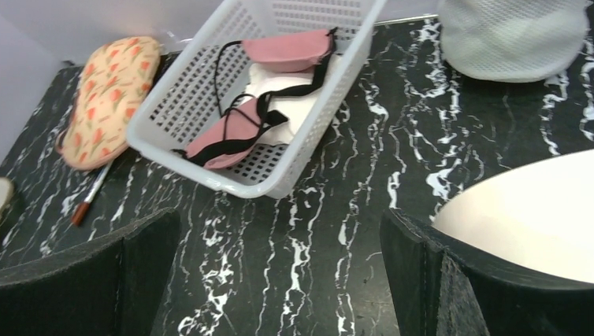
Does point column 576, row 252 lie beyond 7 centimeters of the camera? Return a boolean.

true

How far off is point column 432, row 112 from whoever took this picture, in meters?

0.456 meters

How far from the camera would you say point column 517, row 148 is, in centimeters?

39.7 centimeters

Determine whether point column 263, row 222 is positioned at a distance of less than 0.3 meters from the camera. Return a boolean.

false

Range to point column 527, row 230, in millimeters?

159 millimeters

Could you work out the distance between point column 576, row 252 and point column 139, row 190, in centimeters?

55.7 centimeters

